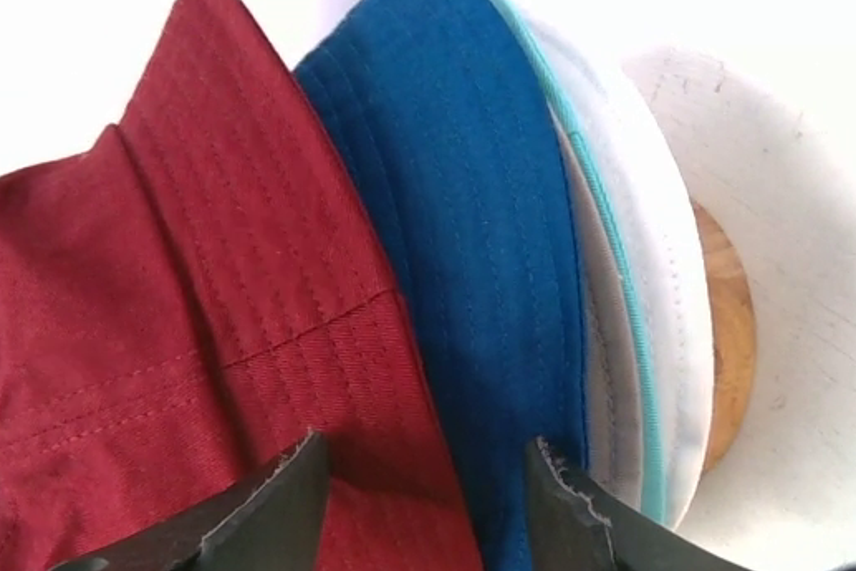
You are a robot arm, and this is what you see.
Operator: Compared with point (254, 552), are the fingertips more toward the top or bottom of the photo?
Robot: The fingertips are nearer the top of the photo than point (254, 552).
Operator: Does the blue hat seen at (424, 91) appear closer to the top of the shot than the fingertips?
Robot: Yes.
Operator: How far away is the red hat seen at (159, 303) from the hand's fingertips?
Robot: That's about 67 mm.
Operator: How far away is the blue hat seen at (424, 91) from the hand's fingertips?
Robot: That's about 80 mm.
